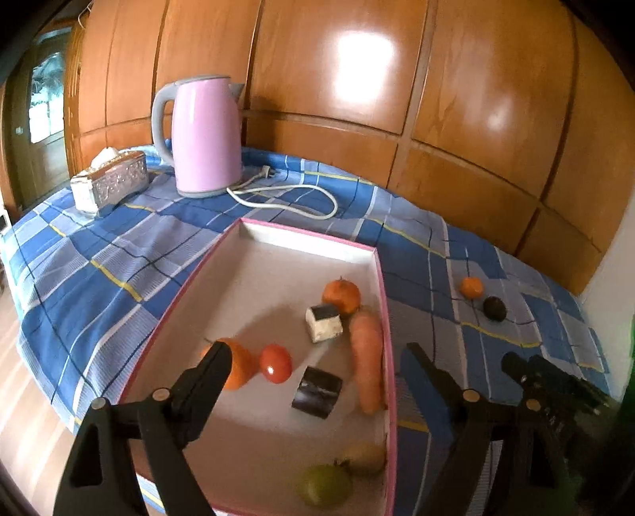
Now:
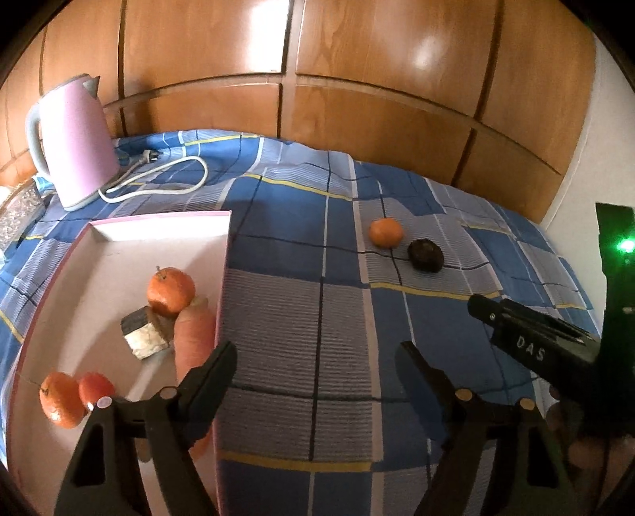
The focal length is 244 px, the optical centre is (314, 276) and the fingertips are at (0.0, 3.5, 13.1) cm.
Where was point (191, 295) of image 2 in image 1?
[359, 303]
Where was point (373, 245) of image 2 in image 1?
[461, 295]
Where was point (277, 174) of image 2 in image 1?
[394, 224]
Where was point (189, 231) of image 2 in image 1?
[334, 253]
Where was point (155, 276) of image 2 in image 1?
[337, 282]
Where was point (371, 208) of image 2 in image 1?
[459, 266]
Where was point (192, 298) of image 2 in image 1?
[359, 305]
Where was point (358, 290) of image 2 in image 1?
[454, 325]
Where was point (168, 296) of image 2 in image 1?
[347, 299]
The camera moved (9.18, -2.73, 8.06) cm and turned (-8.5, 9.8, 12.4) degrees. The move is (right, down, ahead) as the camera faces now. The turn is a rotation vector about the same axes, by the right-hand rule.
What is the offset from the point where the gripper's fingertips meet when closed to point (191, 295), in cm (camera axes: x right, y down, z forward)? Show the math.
Same point in image 1: (359, 303)
Lens distortion: too large to triangulate
Depth by eye ≈ 15.9 cm
Right of the camera ≈ -8.9 cm
Down from the camera ≈ 1.4 cm
From the fingertips = (right, down, depth) − fingertips = (-8.9, 1.4, 15.9) − (0.0, 3.5, 13.1) = (-8.9, -2.1, 2.8) cm
Between the fingers? no
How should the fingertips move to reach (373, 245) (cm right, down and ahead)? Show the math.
Same point in image 1: (461, 295)
Lens distortion: too large to triangulate
Depth by eye ≈ 26.6 cm
Right of the camera = (x − centre x) × depth / focal length = (373 − 314) × 26.6 / 244 = 6.4 cm
Down from the camera = (y − centre y) × depth / focal length = (245 − 276) × 26.6 / 244 = -3.4 cm
From the fingertips = (right, down, depth) − fingertips = (6.4, -3.4, 26.6) − (0.0, 3.5, 13.1) = (6.4, -6.9, 13.5) cm
Between the fingers? no
